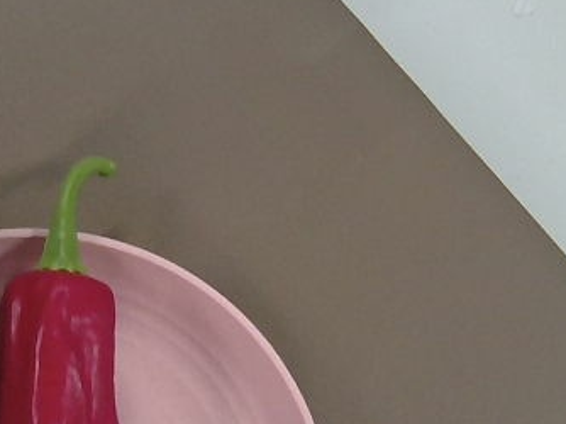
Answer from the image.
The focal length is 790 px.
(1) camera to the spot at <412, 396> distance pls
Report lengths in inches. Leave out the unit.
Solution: 12.4
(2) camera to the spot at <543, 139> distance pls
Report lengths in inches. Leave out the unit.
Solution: 17.5
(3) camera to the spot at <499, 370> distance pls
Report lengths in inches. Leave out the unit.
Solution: 12.9
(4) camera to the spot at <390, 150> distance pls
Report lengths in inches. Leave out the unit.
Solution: 13.5
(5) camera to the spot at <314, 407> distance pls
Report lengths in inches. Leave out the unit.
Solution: 12.0
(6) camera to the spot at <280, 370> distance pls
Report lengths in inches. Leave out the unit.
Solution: 10.9
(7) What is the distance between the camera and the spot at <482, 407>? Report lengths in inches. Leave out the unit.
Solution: 12.6
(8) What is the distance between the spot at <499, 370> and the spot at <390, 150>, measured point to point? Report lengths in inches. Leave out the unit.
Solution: 4.0
